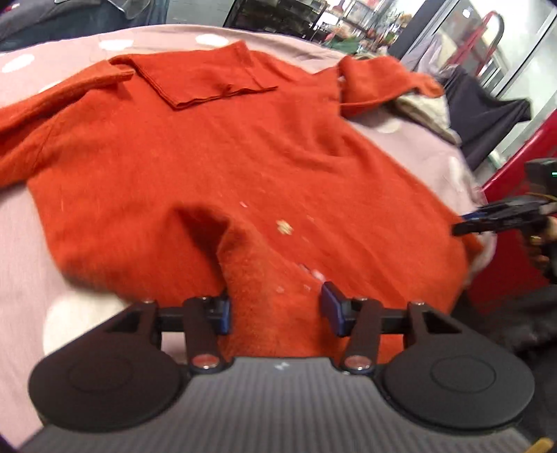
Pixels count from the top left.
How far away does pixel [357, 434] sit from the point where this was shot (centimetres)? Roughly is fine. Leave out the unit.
4
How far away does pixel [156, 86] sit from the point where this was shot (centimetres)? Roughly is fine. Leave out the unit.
25
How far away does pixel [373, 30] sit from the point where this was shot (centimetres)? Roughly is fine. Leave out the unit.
319
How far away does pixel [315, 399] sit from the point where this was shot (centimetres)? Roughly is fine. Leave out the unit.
5
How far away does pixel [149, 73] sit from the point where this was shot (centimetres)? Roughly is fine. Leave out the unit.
25
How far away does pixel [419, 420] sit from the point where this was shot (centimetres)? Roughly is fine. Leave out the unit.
4
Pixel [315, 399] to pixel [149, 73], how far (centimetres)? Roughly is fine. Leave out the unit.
35
